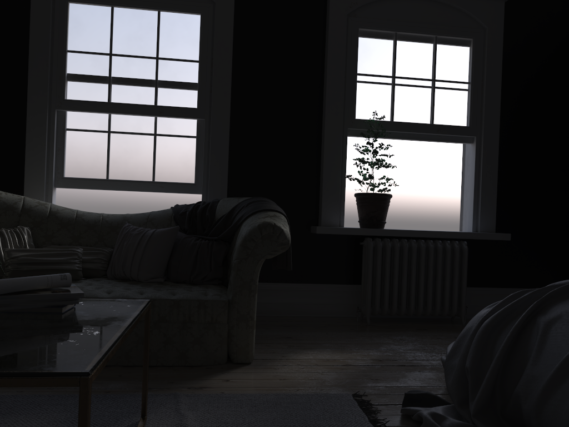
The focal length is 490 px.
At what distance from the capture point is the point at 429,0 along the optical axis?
5034mm

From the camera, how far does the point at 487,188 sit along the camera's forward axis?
16.7 ft

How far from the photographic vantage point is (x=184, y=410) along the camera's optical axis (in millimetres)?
2396

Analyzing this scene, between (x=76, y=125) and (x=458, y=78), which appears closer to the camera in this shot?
(x=76, y=125)

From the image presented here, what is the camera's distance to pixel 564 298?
2380mm

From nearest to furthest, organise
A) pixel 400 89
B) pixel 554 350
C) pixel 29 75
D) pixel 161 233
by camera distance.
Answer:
pixel 554 350 < pixel 161 233 < pixel 29 75 < pixel 400 89

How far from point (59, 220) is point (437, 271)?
3.45 m

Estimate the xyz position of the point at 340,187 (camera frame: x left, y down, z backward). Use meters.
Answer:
(-0.56, -0.36, -4.93)

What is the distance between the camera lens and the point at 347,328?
4.46 meters

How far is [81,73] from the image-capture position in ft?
15.1

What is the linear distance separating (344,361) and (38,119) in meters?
3.46

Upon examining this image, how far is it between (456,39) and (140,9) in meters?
3.16

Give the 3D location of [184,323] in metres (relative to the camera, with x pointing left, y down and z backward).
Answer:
(0.65, 0.65, -3.20)

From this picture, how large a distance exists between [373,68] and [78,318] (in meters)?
4.06

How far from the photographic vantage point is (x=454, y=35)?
5.06 metres

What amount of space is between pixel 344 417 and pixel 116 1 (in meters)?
4.19

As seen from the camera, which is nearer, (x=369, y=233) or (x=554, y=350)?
(x=554, y=350)

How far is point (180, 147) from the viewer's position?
4.78m

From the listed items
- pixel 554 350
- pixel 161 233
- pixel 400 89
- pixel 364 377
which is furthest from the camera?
pixel 400 89

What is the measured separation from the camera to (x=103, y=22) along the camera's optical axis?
4625mm

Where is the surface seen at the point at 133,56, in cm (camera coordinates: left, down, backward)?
(143, -157, -466)

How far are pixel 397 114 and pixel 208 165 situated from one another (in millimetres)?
1979

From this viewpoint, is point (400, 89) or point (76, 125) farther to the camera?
point (400, 89)
